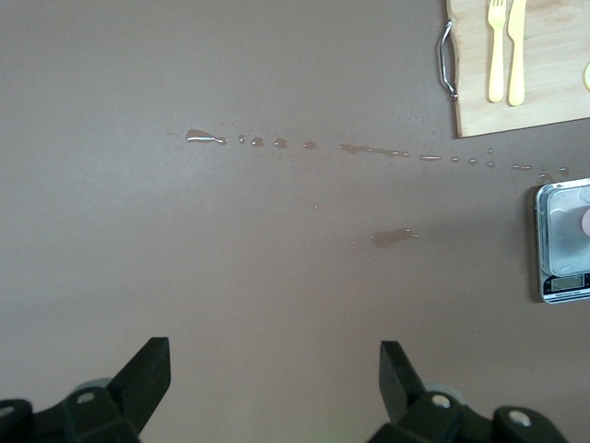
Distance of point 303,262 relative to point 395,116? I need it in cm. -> I'd say 27.9 centimeters.
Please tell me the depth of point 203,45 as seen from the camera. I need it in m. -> That's 0.547 meters.
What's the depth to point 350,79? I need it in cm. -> That's 55.8 centimeters.
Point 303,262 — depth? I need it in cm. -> Point 303,262 sits about 60.6 centimeters away.
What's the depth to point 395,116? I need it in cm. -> Around 56.8 centimeters.
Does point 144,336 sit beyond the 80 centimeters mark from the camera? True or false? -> false
